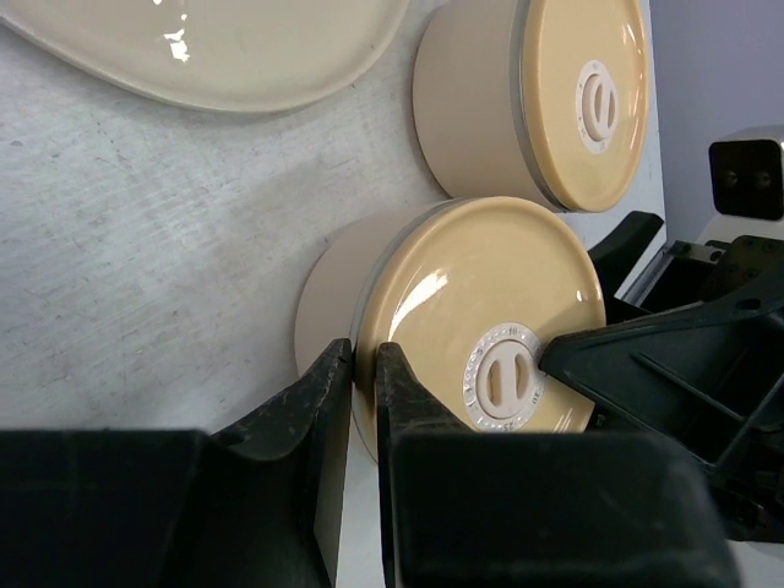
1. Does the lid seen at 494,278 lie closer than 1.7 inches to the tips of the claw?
no
